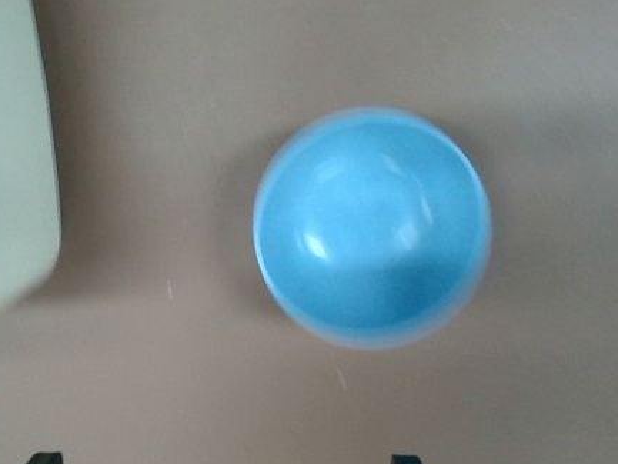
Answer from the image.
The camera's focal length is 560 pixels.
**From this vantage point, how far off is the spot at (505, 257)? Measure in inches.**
The spot at (505, 257) sits about 15.4 in away.

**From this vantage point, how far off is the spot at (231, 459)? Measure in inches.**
The spot at (231, 459) sits about 15.8 in away.

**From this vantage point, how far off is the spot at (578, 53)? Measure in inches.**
The spot at (578, 53) sits about 14.6 in away.

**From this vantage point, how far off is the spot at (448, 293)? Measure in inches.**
The spot at (448, 293) sits about 13.8 in away.

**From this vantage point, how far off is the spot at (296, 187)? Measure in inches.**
The spot at (296, 187) sits about 13.8 in away.

